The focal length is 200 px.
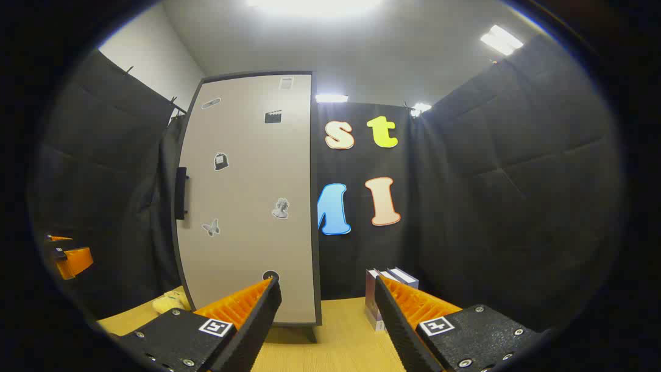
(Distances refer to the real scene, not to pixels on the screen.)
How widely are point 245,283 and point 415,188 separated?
1.016 m

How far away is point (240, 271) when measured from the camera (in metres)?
0.393

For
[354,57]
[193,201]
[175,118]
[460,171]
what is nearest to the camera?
[193,201]

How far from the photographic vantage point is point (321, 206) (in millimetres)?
1139

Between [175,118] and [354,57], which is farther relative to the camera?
[354,57]

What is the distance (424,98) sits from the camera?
8.285 ft

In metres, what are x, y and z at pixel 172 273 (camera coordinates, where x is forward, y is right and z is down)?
(0.800, -1.000, 0.618)

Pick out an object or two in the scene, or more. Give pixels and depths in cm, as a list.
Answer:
- handle (181,194): 37.3 cm
- door (247,200): 42.5 cm

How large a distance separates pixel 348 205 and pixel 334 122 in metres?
0.687

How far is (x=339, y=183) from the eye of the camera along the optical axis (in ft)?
4.003

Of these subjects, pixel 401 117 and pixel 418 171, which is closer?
pixel 418 171

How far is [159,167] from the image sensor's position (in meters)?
0.903

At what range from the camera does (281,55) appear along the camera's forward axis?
6.254 ft

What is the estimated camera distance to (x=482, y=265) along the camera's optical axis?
56.8 cm

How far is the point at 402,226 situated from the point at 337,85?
2362mm

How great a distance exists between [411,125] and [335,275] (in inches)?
47.05

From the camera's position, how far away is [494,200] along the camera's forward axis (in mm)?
591

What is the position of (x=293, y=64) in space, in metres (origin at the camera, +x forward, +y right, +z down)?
(2.074, -0.470, -1.834)
